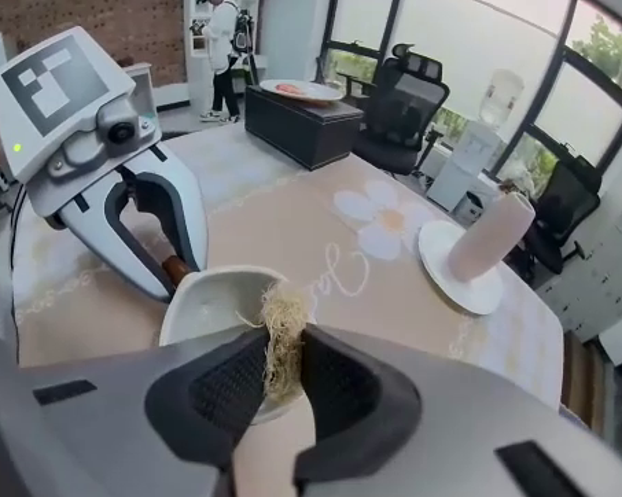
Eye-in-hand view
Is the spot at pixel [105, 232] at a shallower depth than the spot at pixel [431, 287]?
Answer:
yes
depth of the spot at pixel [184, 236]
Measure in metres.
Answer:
0.132 meters
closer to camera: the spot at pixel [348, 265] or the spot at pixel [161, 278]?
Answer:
the spot at pixel [161, 278]
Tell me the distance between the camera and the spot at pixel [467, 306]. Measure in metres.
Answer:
0.228 meters
